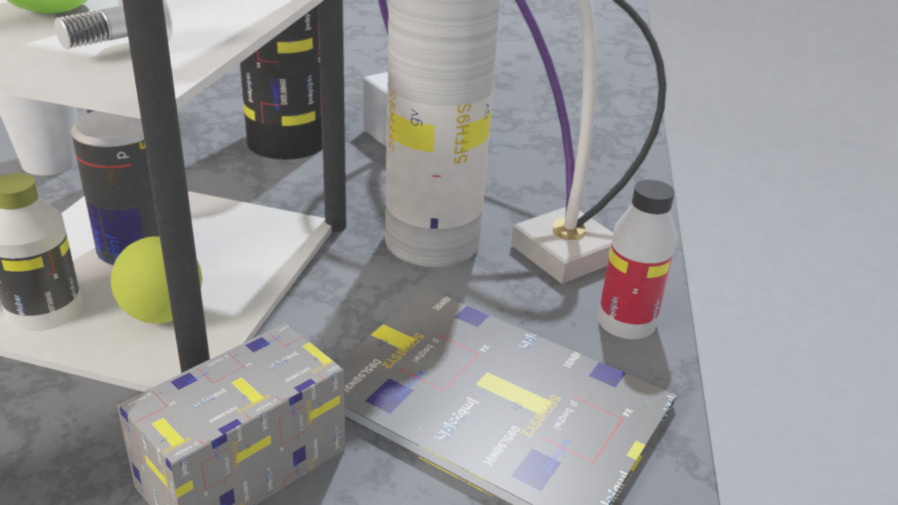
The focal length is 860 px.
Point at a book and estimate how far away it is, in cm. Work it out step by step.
Pixel: (501, 405)
Edge pixels: (354, 348), (635, 468)
Size in the image = sqrt((635 - 354)^2 + (468 - 348)^2) = 306 px
Physical size ≈ 22.2 cm
Depth = focal length * physical size / size in the image = 860 * 22.2 / 306 = 62.4 cm
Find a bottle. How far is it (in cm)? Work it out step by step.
Pixel: (639, 262)
Edge pixels: (622, 336), (657, 180)
Size in the image = sqrt((657 - 622)^2 + (336 - 180)^2) = 160 px
Physical size ≈ 13.1 cm
Depth = focal length * physical size / size in the image = 860 * 13.1 / 160 = 70.4 cm
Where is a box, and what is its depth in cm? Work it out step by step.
Pixel: (236, 423)
Edge pixels: (133, 480), (343, 378)
Size in the image = sqrt((343 - 133)^2 + (480 - 378)^2) = 233 px
Physical size ≈ 14.2 cm
Depth = focal length * physical size / size in the image = 860 * 14.2 / 233 = 52.4 cm
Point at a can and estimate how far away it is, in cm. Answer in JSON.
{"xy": [114, 182], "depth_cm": 67.9}
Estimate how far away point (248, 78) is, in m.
0.88
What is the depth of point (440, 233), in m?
0.75
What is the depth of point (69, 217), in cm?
79.1
